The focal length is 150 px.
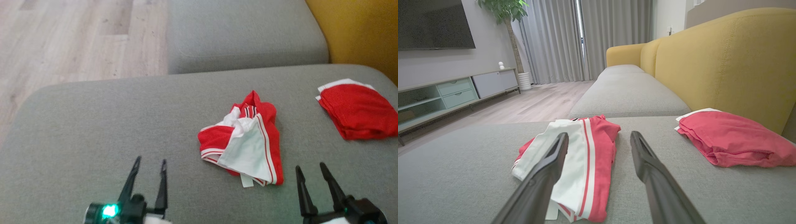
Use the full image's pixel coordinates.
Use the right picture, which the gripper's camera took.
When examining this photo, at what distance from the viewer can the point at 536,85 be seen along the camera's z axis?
376.8 cm

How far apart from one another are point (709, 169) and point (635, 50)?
2676 millimetres

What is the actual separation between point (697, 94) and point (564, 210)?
2.251 feet

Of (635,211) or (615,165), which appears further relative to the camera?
(615,165)

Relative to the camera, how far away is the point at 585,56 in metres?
3.57

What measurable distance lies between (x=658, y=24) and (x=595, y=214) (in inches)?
127.27

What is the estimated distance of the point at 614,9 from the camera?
310.7 centimetres

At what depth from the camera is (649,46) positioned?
175.0cm

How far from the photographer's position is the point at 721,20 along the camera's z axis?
539 millimetres

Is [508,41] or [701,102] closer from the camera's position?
[701,102]

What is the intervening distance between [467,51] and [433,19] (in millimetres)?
575

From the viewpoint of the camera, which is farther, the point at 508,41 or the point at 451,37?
the point at 508,41

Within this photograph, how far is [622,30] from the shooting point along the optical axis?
3234mm

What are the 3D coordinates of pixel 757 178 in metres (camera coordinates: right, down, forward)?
(0.248, 0.084, 0.224)

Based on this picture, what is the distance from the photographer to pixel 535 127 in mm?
480

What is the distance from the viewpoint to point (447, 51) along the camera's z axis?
6.632ft

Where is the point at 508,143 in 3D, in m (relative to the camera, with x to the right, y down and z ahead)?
(-0.226, 0.049, 0.390)

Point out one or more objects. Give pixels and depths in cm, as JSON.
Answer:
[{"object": "media cabinet", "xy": [454, 90], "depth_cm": 180.8}, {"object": "plant", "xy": [506, 19], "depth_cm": 285.1}]
